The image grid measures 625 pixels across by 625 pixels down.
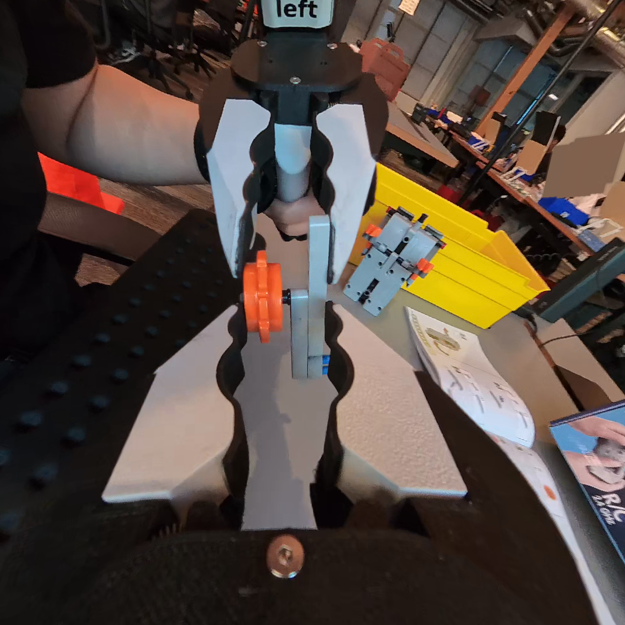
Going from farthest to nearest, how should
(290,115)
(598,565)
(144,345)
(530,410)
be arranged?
(530,410) > (598,565) > (144,345) > (290,115)

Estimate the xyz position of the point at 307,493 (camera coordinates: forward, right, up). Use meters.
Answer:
(0.214, -0.004, -0.126)

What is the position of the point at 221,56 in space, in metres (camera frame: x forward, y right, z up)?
(4.534, -1.275, 3.454)

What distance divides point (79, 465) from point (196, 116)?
318 mm

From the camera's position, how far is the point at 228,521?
176mm

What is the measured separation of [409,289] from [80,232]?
1.564 ft

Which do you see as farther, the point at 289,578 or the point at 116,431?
the point at 116,431

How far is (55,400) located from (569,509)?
44.6cm

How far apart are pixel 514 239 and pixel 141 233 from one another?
365.9 cm

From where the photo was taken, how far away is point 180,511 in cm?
6.0

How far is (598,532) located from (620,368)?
2.611 metres

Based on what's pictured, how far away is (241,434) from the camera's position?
0.240ft

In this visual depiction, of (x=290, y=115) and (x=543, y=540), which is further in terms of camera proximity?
(x=290, y=115)

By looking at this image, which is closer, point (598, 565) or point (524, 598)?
point (524, 598)

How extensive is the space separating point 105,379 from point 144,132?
9.47 inches

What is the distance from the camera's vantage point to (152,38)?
2.556 m

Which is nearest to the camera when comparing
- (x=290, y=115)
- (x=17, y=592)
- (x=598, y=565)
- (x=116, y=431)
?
(x=17, y=592)

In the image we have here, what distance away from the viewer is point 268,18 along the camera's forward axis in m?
0.191

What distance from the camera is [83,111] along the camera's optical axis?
0.297 m

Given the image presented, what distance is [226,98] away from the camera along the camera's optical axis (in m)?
0.172

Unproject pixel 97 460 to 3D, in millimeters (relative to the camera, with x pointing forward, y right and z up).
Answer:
(64, -46, -32)

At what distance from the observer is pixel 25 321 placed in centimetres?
19.7

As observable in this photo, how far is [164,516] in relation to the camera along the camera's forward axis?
0.057 meters
